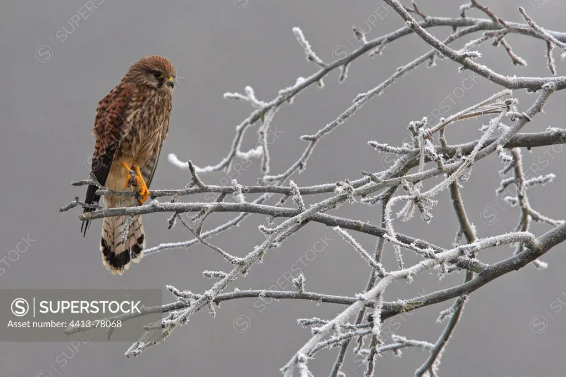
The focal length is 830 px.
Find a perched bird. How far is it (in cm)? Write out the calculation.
Location: (130, 153)
Edges: (113, 274), (147, 56)
Apparent size = sqrt((147 - 113)^2 + (274 - 56)^2) = 221 px
True size ≈ 31.0 cm
Distance from the camera = focal length * true size / apparent size = 830 * 31.0 / 221 = 116.4 cm
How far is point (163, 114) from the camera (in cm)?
120.4
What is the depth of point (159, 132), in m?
1.215
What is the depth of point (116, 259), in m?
1.170
